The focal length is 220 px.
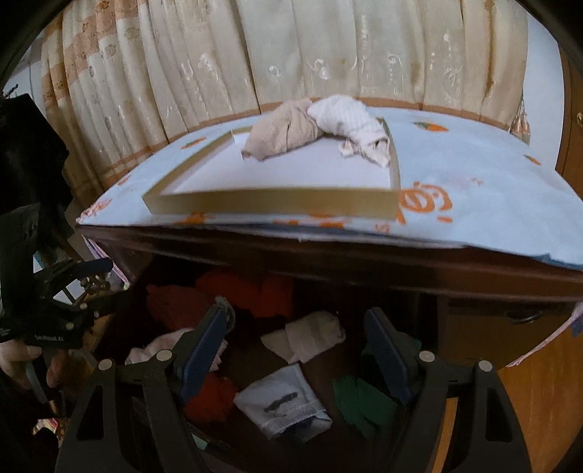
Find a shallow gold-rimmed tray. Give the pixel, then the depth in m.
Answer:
(269,203), 0.187 m

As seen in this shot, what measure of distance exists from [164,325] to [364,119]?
409 millimetres

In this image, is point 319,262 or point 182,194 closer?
point 319,262

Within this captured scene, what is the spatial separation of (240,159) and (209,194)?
15.3 centimetres

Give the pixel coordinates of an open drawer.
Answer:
[470,320]

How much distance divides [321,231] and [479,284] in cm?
14.5

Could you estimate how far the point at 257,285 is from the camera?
0.292 m

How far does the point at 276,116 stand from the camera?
0.947ft

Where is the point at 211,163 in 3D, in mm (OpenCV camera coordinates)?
(-141, -149, 347)

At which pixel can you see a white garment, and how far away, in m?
[349, 120], 0.256 m

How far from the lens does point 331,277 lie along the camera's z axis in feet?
0.628

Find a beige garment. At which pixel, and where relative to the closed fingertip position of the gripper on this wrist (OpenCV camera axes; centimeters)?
(284,134), offset (-1.4, -20.2, 16.0)

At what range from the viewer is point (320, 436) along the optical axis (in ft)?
0.562

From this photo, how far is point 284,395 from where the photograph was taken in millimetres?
205

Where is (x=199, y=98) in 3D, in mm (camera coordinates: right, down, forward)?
(-341, -549, 619)

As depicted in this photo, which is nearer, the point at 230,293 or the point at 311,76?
the point at 230,293

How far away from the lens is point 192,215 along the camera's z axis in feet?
0.739

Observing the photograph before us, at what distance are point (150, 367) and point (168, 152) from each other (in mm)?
679

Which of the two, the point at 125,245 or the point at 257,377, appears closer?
the point at 257,377

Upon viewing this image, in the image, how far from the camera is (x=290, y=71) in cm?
50.7

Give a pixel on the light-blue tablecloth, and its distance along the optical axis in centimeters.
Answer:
[473, 174], 20.1 centimeters

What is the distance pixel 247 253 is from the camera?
19.8 centimetres
